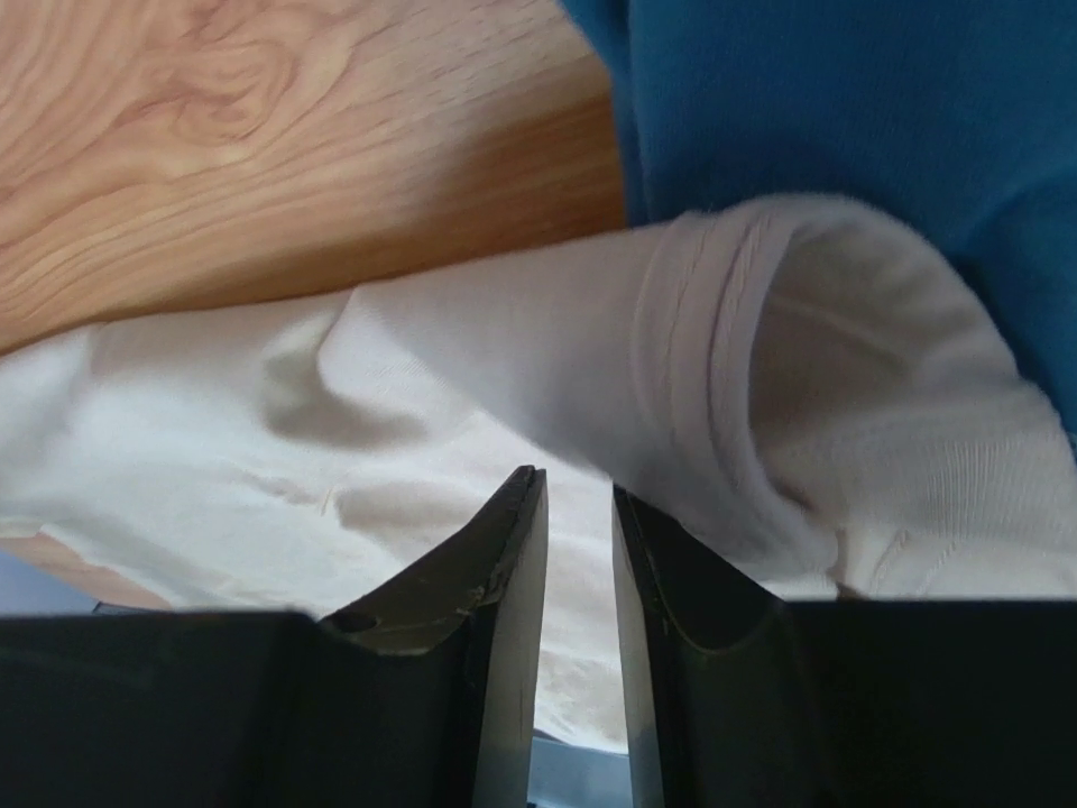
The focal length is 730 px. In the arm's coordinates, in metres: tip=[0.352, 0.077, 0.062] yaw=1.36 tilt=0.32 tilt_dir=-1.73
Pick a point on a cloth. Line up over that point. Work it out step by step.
Cloth: pixel (1067, 132)
Where the gripper would land: (630, 341)
Offset right in the image ≈ 0.060 m
Offset up in the image ≈ 0.076 m
Image right, in the arm's axes = (cos(yaw), sin(yaw)) = (cos(1.36), sin(1.36)) = (0.209, 0.978)
Image up, in the arm's axes = (-sin(yaw), cos(yaw)) = (-0.978, 0.209)
Move = offset right * image right + offset up * image up = 0.060 * (0.209, 0.978) + 0.076 * (-0.978, 0.209) = (-0.062, 0.075) m
Goal = tip + move = (0.352, 0.077) + (-0.062, 0.075) = (0.290, 0.152) m
Distance to move = sqrt((-0.062)^2 + 0.075^2) = 0.097 m
Lined up before the move (within 0.02 m)? 0.097 >= 0.02, so no
